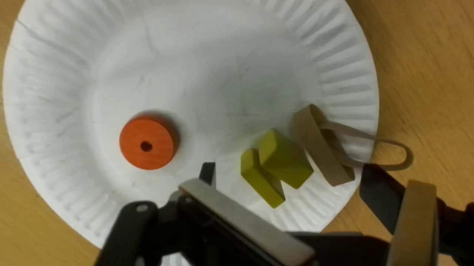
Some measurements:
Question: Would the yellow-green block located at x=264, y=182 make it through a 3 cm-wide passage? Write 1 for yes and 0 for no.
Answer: 1

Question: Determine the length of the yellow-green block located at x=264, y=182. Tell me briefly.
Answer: Roughly 4 cm.

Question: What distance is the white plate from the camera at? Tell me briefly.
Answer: The depth is 17 cm.

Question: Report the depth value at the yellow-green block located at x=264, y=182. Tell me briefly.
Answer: 17 cm or so.

